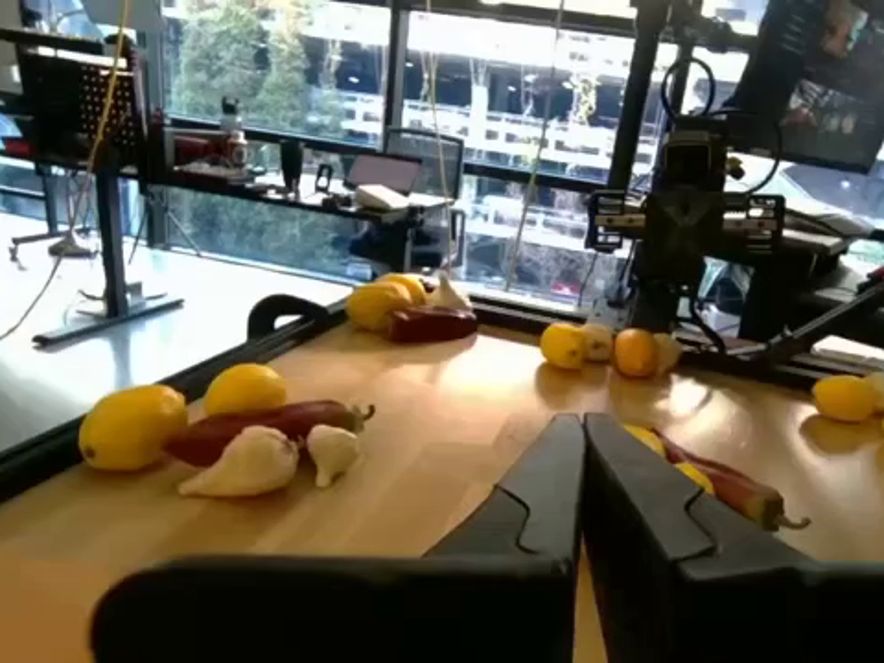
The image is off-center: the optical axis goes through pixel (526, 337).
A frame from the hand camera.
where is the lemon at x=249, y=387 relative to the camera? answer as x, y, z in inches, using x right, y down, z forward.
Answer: (-8.0, 1.5, 17.2)
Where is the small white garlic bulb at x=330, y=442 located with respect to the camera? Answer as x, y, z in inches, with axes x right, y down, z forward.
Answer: (-5.2, 2.8, 15.9)
